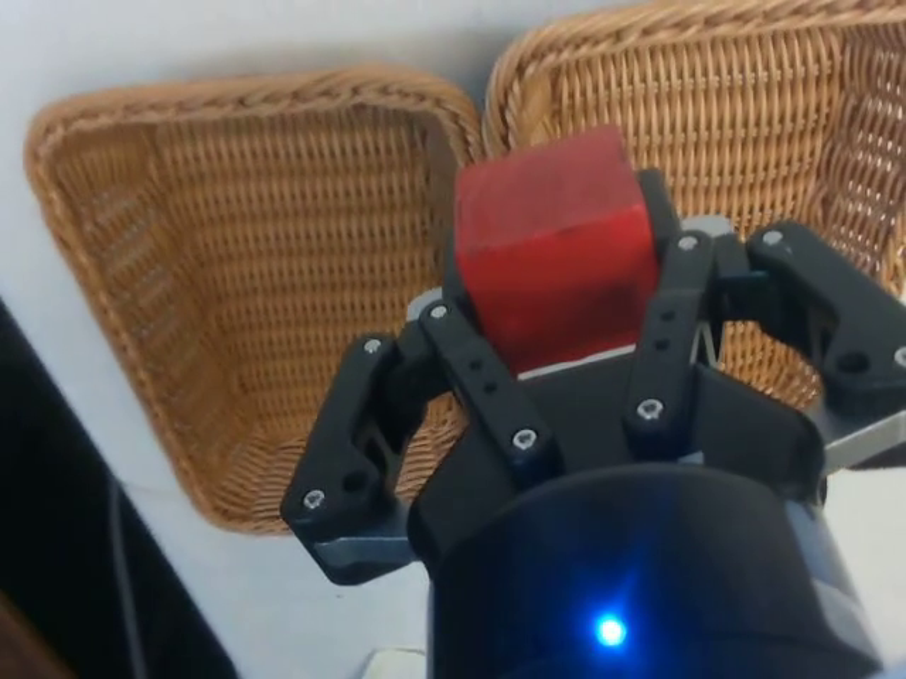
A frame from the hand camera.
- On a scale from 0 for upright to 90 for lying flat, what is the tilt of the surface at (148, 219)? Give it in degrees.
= 19
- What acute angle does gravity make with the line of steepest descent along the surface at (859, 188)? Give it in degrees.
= 26
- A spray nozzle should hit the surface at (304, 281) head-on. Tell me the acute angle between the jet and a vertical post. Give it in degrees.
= 1
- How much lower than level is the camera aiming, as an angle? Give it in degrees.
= 48
